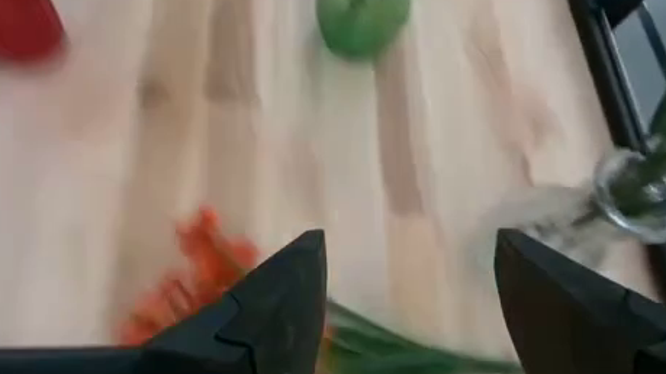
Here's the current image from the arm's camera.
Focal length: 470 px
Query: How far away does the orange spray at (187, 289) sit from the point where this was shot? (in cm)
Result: 29.2 centimeters
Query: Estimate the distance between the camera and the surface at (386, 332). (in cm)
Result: 30.0 centimeters
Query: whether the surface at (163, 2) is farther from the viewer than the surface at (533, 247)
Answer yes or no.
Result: yes
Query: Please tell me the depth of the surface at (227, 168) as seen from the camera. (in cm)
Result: 32.7 centimeters
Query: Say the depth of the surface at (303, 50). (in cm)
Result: 37.9 centimeters
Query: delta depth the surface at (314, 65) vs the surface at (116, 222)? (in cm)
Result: 7.6 centimeters
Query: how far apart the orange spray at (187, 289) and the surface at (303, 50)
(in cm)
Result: 20.4 centimeters
